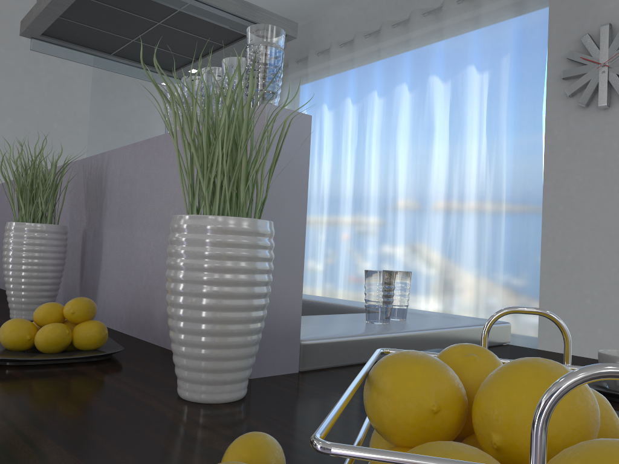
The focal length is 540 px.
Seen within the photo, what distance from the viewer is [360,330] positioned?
1082mm

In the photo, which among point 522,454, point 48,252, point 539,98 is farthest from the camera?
point 539,98

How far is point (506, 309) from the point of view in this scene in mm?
347

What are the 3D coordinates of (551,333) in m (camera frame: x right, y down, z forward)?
(1.51, 0.63, 3.35)

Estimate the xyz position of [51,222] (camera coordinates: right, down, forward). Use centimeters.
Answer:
(-68, -2, 140)

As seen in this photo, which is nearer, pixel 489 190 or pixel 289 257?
pixel 289 257

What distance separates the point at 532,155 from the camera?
3.59m

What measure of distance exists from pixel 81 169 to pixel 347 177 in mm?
3578

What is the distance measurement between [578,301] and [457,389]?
3.38m

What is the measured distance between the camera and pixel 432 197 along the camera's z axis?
4226 millimetres

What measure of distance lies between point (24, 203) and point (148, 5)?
1175 mm

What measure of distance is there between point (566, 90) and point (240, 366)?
3.29m

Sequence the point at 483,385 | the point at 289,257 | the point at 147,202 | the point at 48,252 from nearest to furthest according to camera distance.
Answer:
the point at 483,385 < the point at 289,257 < the point at 147,202 < the point at 48,252

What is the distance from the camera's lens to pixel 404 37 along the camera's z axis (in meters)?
4.58

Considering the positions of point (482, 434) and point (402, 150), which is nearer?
point (482, 434)

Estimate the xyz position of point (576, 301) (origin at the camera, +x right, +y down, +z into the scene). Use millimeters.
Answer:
(1618, 423, 3251)

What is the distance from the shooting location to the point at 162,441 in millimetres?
556

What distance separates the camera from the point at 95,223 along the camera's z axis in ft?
4.69

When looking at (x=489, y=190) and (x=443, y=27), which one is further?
(x=443, y=27)

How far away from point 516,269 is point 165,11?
8.80 feet

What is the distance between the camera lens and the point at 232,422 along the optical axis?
0.63 metres

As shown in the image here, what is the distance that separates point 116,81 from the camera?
16.5ft

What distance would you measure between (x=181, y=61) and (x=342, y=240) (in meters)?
2.54
